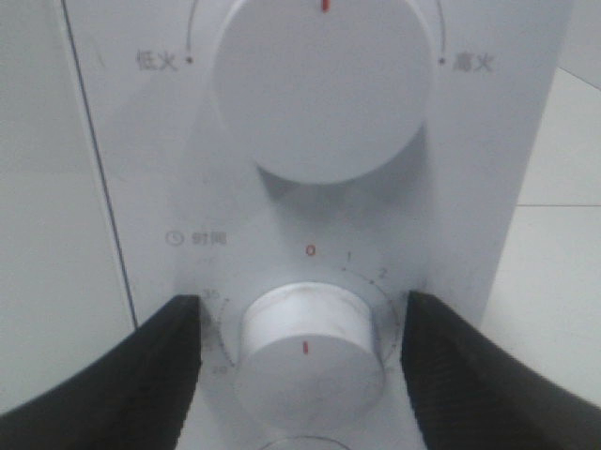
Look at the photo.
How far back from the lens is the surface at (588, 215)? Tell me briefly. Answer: Approximately 41.2 centimeters.
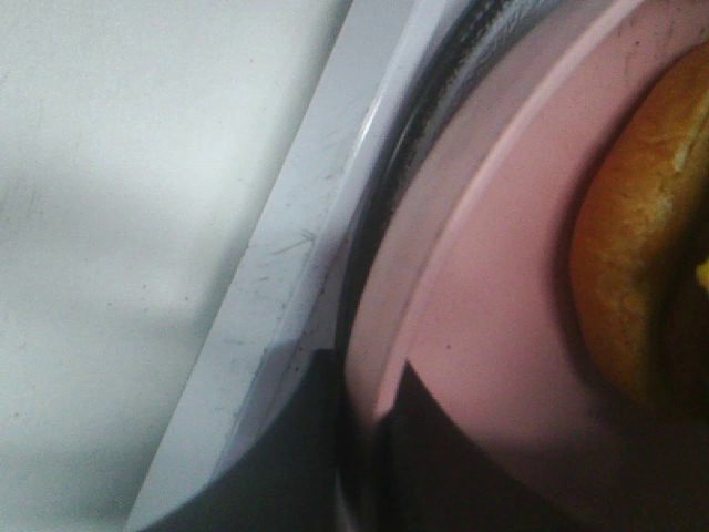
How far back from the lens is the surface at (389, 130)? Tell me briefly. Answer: Approximately 14.4 centimeters.
